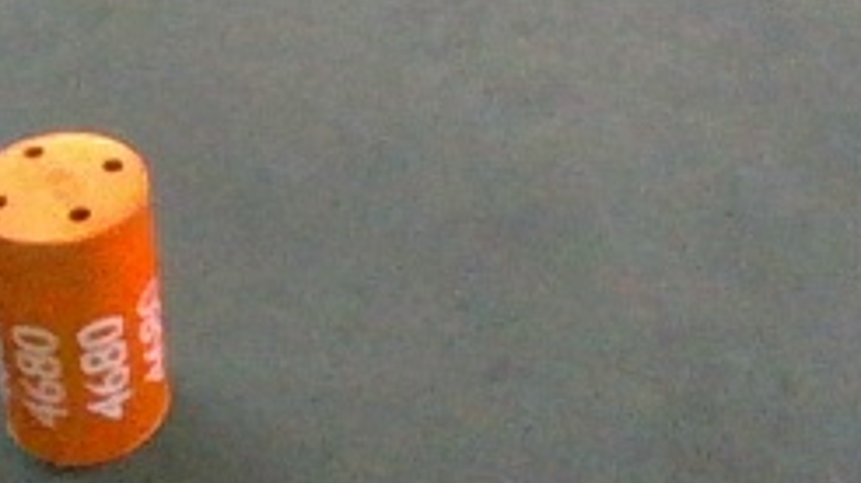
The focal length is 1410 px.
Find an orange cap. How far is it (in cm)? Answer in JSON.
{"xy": [68, 302], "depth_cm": 34.5}
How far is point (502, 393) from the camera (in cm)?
40.5
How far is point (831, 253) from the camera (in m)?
0.47
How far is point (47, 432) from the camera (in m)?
0.37
